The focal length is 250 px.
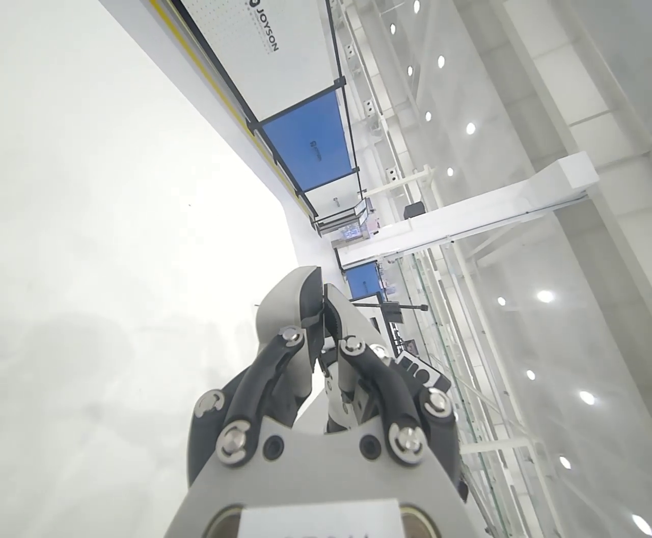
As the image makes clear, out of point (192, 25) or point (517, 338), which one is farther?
point (517, 338)

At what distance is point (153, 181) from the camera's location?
271 millimetres

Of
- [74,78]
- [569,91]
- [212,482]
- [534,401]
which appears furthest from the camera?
[534,401]

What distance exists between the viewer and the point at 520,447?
12.051 feet

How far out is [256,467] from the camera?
2.20 inches

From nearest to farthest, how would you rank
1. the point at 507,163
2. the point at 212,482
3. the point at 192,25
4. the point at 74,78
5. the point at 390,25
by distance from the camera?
the point at 212,482, the point at 74,78, the point at 192,25, the point at 507,163, the point at 390,25

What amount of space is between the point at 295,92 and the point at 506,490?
6686mm

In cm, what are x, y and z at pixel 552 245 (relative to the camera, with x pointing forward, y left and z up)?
(270.0, -276.5, 44.9)

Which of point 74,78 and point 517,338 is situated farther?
point 517,338

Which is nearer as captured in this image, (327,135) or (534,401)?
(327,135)

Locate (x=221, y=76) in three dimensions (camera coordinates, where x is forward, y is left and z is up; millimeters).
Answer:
(1795, 770, 1621)

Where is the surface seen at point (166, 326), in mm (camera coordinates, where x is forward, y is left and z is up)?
(239, 157, -45)

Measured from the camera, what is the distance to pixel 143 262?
0.23 metres

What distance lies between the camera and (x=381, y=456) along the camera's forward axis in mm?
57

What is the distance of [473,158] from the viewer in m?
3.33

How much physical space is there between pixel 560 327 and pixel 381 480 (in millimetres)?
4075

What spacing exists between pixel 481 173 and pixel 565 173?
4.586 feet

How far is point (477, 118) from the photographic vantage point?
3090 millimetres

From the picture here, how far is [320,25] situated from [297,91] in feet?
1.60

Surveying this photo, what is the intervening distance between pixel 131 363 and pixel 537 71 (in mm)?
3681

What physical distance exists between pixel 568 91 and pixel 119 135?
11.570ft

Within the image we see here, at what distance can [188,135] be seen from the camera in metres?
0.36

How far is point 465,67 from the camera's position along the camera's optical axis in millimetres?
3027
